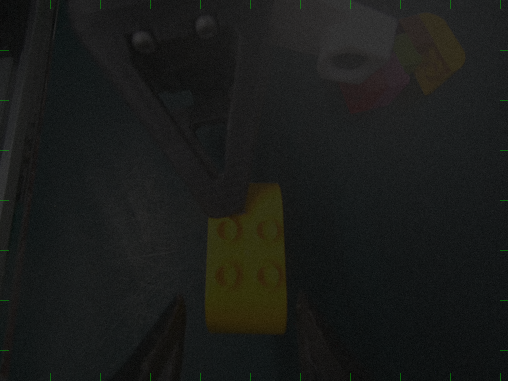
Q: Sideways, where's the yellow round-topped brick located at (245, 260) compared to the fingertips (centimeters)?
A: 0.4 centimeters right
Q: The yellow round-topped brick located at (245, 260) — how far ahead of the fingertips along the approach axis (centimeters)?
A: 0.6 centimeters
